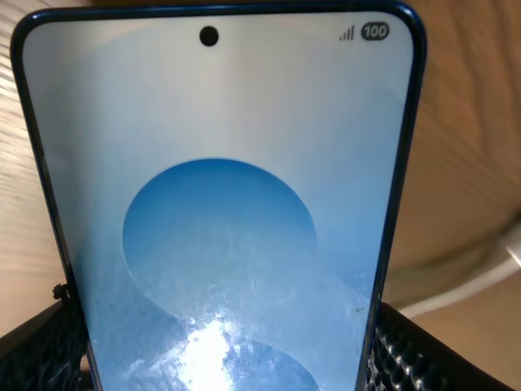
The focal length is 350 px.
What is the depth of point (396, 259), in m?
0.354
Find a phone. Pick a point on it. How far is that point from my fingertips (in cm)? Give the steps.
Where the fingertips would meet: at (223, 321), depth ~ 9.5 cm
Phone: at (220, 114), depth ~ 6.8 cm
Ahead = object depth - fingertip depth = 6.8 - 9.5 = -2.7 cm
Right of the fingertips ~ 0.0 cm
Down from the fingertips ~ -5.0 cm
Total distance = sqrt(ahead**2 + right**2 + down**2) = sqrt((-2.7)**2 + 0.0**2 + (-5.0)**2) = 5.7 cm
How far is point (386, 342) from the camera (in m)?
0.080
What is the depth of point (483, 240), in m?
0.394
